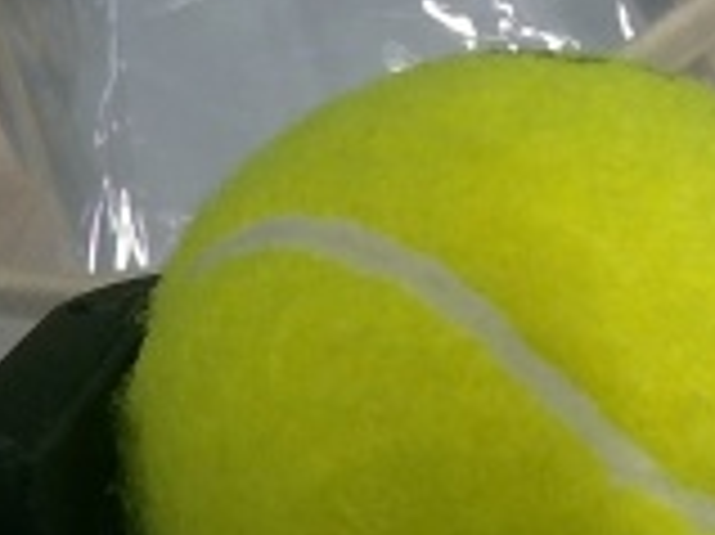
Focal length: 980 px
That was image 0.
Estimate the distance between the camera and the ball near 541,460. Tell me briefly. Roughly 6.2 cm.
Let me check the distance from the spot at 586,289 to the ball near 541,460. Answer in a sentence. The distance is about 1.2 cm.
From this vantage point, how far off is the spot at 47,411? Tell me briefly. Looks like 7.8 cm.
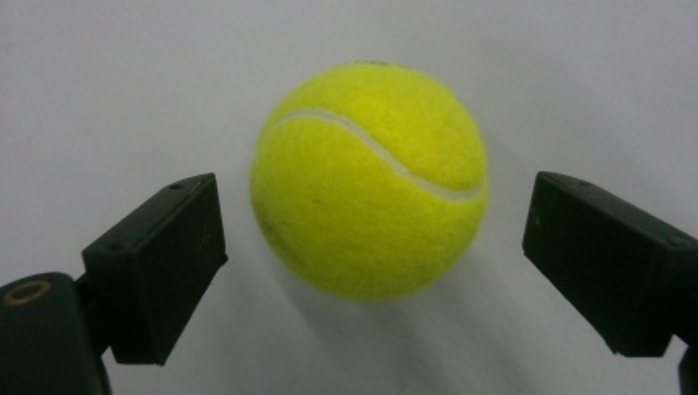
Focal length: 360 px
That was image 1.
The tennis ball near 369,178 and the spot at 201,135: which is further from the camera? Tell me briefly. Probably the spot at 201,135.
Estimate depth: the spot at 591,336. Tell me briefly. 12.9 cm, roughly.
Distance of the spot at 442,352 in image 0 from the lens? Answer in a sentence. It's 6.5 cm away.
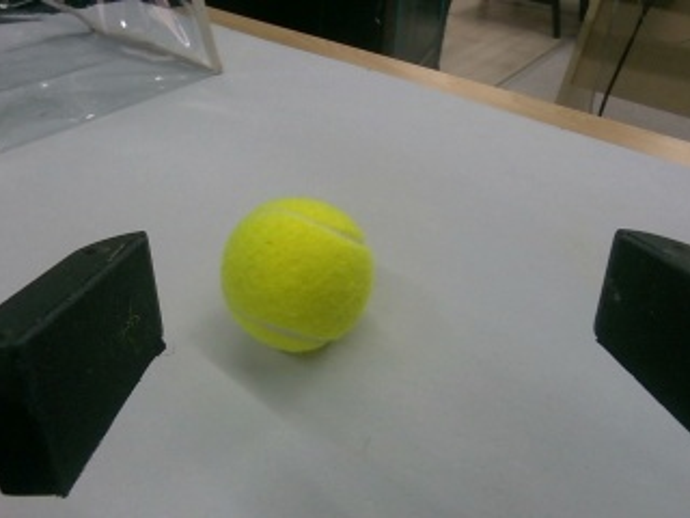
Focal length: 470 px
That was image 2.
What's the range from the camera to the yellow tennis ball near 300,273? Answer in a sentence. The depth is 17.3 cm.
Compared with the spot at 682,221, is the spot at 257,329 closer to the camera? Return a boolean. True
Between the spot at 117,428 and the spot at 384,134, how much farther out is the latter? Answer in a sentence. It's 19.2 cm deeper.
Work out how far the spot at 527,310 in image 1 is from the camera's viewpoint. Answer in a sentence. I'd estimate 13.1 cm.
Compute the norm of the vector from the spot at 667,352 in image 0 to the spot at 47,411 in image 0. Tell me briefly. Roughly 4.7 cm.
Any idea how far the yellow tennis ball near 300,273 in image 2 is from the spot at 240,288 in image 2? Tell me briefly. Approximately 2.5 cm.
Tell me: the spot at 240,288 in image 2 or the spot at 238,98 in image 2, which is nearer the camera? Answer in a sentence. The spot at 240,288 in image 2 is the nearer one.
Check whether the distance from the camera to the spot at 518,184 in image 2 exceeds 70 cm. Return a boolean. False
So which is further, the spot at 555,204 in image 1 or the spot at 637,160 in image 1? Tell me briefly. the spot at 637,160 in image 1
